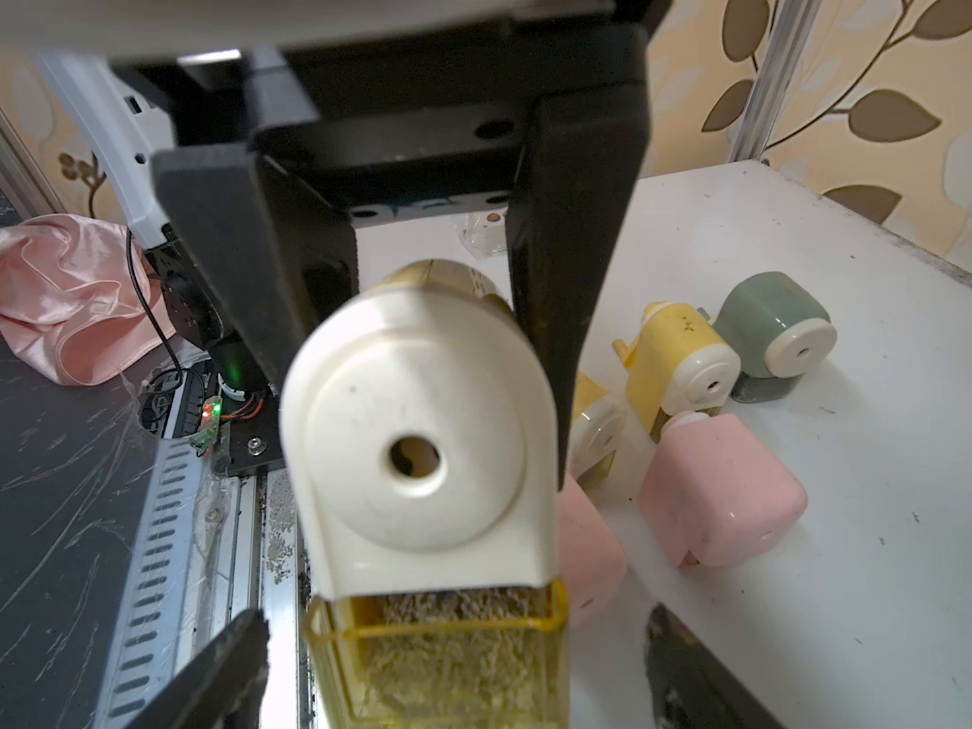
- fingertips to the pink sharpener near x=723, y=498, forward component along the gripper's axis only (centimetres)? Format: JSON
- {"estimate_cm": 12.3}
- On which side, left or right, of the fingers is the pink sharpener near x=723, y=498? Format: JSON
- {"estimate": "right"}
